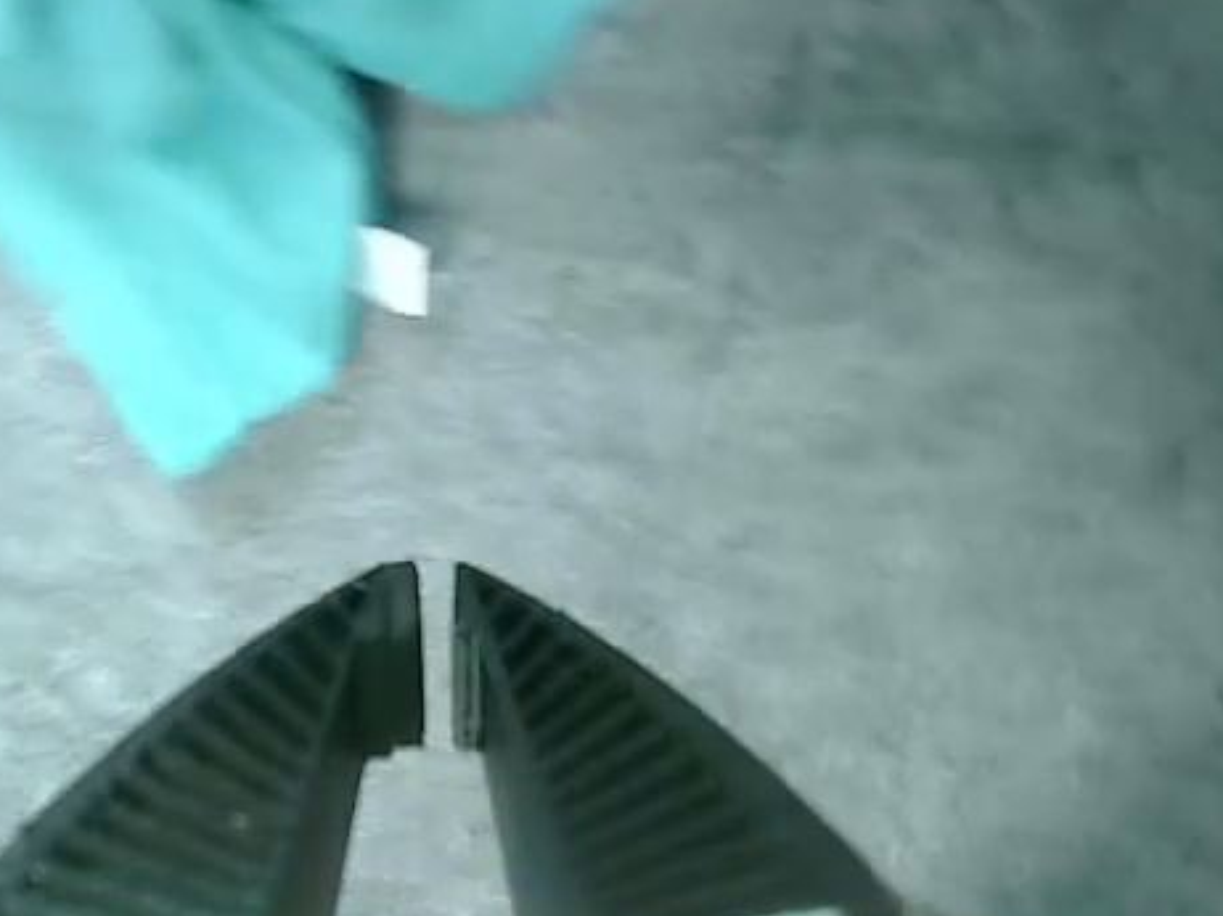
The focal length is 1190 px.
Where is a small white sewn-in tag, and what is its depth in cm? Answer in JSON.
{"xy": [393, 260], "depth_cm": 21.1}
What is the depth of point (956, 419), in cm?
22.6
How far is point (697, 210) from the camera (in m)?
0.219
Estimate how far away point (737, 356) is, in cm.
22.6
